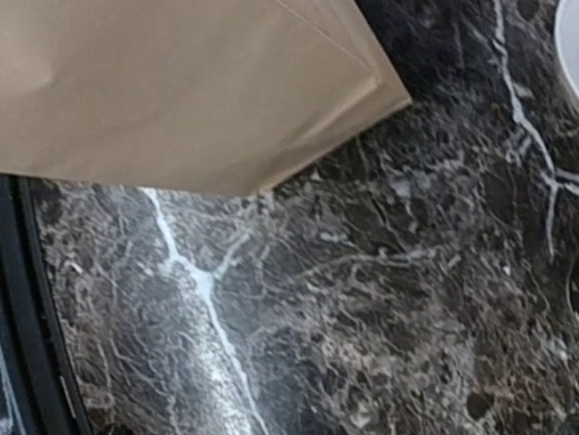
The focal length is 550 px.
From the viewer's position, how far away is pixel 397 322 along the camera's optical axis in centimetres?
30.4

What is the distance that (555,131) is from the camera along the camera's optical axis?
298mm

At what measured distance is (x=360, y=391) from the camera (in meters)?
0.303

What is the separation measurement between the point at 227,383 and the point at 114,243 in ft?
0.383

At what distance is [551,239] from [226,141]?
19.1 centimetres

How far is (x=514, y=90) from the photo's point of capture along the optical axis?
0.307m

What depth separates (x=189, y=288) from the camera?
33.4 cm

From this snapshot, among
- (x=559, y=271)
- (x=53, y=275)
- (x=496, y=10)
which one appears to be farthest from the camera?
(x=53, y=275)

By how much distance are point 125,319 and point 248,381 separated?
0.296 ft

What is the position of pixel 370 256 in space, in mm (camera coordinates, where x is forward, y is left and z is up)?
(313, -46, -23)

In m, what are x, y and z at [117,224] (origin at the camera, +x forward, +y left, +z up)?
(0.352, 0.114, -0.006)

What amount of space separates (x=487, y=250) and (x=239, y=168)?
14.6 centimetres

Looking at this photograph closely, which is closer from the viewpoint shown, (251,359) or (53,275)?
(251,359)

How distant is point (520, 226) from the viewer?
0.295 m

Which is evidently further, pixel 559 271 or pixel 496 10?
pixel 496 10

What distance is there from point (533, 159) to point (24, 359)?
0.368 metres

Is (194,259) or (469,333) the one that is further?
(194,259)

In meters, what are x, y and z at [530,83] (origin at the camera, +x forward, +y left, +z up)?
(0.306, -0.147, 0.081)

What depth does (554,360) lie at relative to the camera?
11.01 inches

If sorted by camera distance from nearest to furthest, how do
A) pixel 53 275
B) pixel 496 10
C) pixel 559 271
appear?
pixel 559 271 < pixel 496 10 < pixel 53 275

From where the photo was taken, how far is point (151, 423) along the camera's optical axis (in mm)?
328

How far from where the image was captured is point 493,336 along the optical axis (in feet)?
0.952

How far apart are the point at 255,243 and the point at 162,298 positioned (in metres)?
0.070
